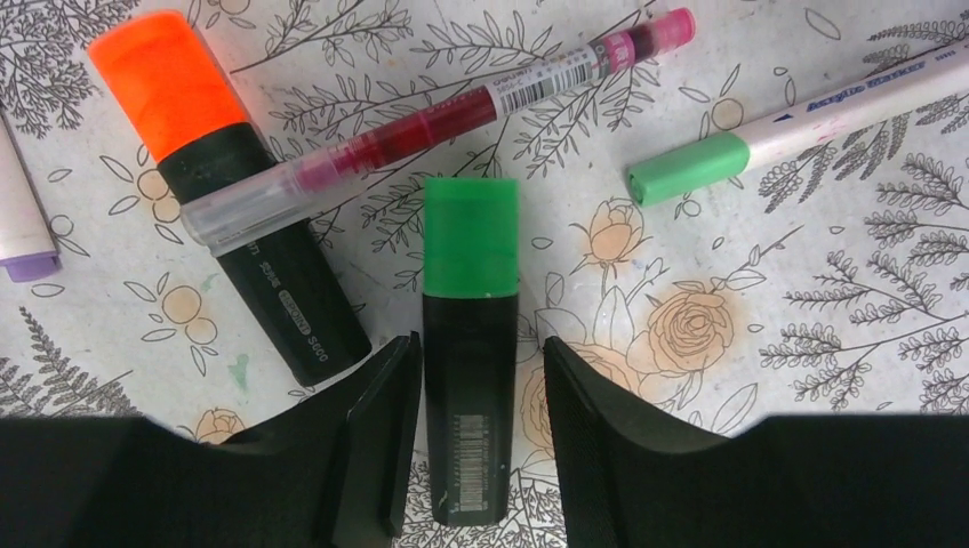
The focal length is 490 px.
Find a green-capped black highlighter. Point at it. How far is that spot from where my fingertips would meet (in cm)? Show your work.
Where the fingertips would meet: pixel (479, 341), depth ≈ 14.9 cm
Green-capped black highlighter: pixel (469, 204), depth ≈ 11.7 cm
Forward = object depth − fingertip depth = 11.7 − 14.9 = -3.2 cm
Right of the fingertips ≈ -0.2 cm
Down from the fingertips ≈ -3.6 cm
Straight-line distance = √(forward² + right² + down²) = √((-3.2)² + (-0.2)² + (-3.6)²) = 4.8 cm
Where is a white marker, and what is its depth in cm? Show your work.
Location: (930, 77)
Edge pixels: (795, 105), (811, 146)
Span in pixels = √((811 − 795)² + (146 − 105)²) = 44 px
True span ≈ 1.2 cm
Distance from the camera = focal length × true span / span in pixels = 490 × 1.2 / 44 = 13.4 cm
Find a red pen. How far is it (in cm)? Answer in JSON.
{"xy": [261, 204], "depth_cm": 12.3}
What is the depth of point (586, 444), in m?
0.08
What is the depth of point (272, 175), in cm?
12.2
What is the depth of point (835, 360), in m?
0.15
